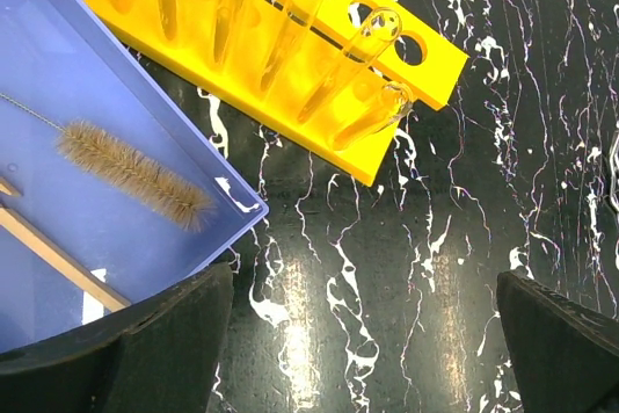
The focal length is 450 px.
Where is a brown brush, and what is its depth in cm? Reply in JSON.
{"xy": [133, 169], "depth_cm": 27.5}
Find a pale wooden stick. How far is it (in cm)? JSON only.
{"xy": [58, 254], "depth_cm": 25.5}
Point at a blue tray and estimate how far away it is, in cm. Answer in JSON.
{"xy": [71, 65], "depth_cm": 27.3}
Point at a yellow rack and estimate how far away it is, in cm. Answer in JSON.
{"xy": [430, 79], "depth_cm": 26.8}
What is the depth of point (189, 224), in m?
0.283
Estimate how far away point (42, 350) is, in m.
0.076
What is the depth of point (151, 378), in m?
0.093
